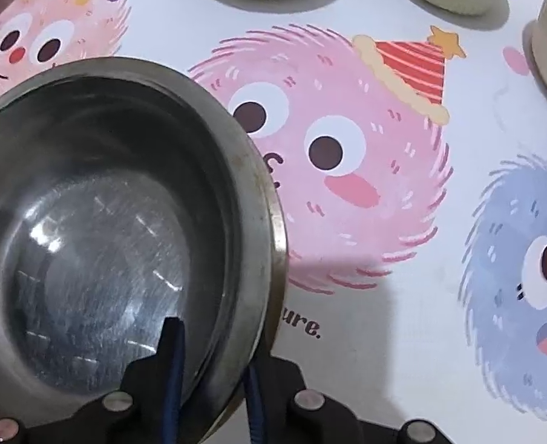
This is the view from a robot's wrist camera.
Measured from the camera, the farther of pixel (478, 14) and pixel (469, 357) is pixel (478, 14).
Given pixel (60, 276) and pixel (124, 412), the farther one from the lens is pixel (60, 276).
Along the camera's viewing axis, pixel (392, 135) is 20.1 cm out.
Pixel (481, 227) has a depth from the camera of 19.2 cm.
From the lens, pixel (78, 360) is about 15.4 cm away.
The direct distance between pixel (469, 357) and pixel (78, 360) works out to 20.7 cm.
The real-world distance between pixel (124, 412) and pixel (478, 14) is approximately 31.1 cm.
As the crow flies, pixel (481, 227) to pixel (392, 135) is 7.4 cm.
